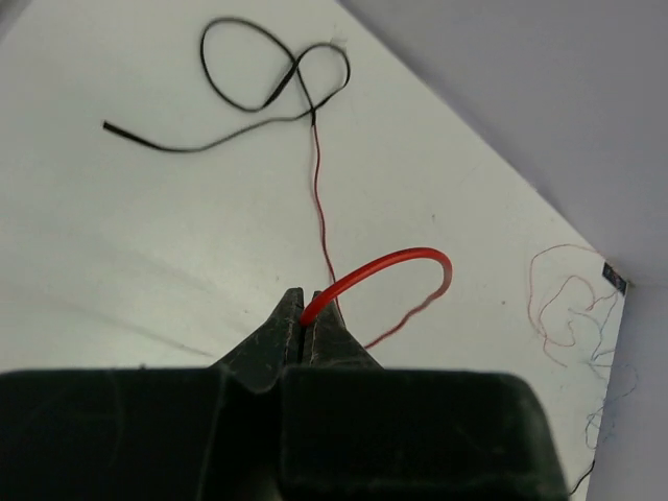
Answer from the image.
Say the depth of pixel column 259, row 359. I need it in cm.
8.4 centimetres

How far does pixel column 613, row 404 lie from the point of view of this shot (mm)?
848 millimetres

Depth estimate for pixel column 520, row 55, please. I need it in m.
0.506 metres

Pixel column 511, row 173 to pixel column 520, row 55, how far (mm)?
235 millimetres

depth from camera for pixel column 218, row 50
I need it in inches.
17.5 inches

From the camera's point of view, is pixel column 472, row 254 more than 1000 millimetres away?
No

